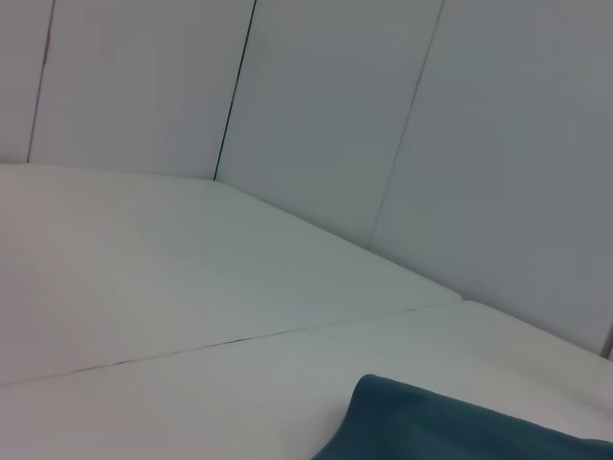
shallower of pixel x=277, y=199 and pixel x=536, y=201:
pixel x=536, y=201
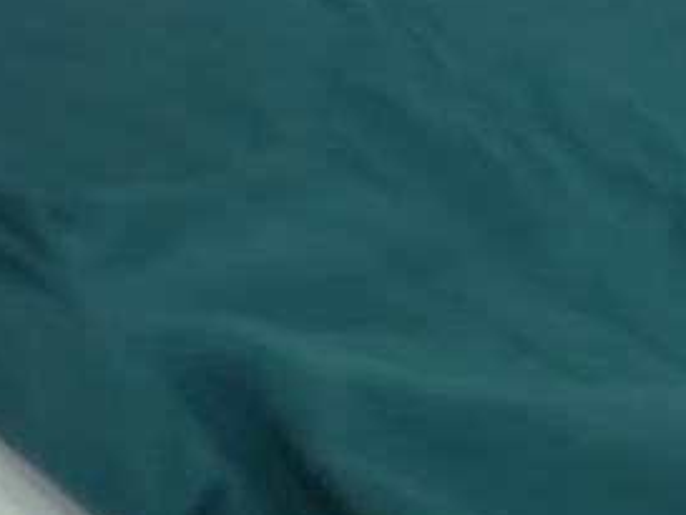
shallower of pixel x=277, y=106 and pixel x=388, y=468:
pixel x=388, y=468
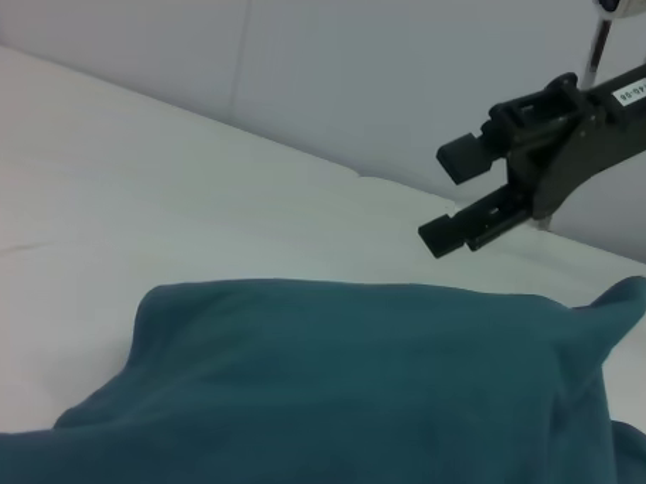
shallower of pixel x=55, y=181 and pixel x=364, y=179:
pixel x=55, y=181
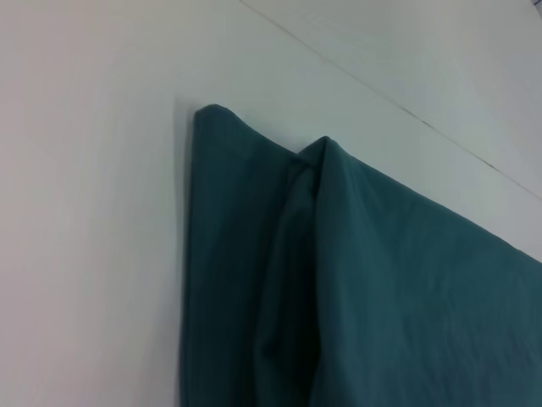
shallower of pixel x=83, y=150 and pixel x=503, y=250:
pixel x=83, y=150
